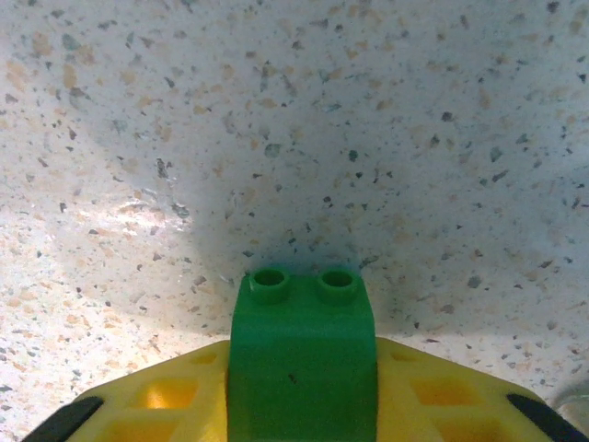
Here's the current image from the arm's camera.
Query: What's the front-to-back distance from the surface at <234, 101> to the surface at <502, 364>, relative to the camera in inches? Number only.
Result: 1.2
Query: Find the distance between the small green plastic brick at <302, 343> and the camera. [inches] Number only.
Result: 3.1
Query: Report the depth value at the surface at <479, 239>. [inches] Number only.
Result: 3.5
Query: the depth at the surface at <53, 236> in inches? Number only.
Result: 3.6
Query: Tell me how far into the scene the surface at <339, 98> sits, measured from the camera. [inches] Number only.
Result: 2.9
